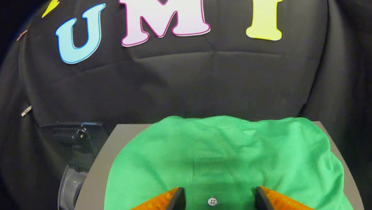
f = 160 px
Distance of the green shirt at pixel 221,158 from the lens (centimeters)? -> 15.9 centimeters
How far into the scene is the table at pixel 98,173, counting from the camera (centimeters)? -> 20.6 centimeters
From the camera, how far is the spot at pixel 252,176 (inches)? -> 5.2 inches
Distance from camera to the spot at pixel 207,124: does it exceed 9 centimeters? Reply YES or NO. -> YES
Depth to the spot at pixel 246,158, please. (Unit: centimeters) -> 15.4 centimeters
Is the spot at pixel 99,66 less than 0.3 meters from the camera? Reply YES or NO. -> NO
